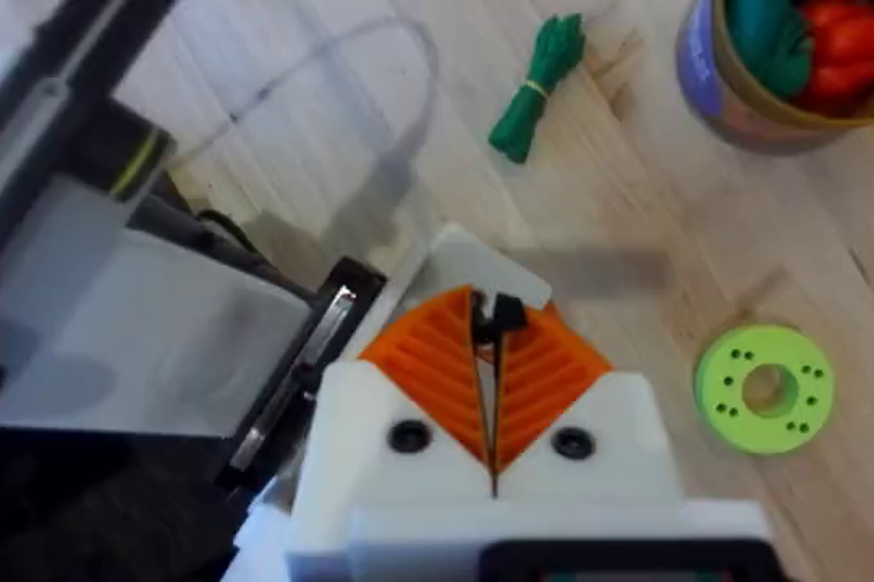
Let's figure out how wide the green disc is. Answer: The green disc: about 9.0 cm.
Distance from the bucket at (x=755, y=120) to the green disc at (x=769, y=430)? Answer: The distance is about 20.5 cm.
Compute the depth of the green disc in camera coordinates. Answer: The green disc sits about 39.8 cm away.
depth from camera for the bucket Answer: It's about 34.9 cm away.
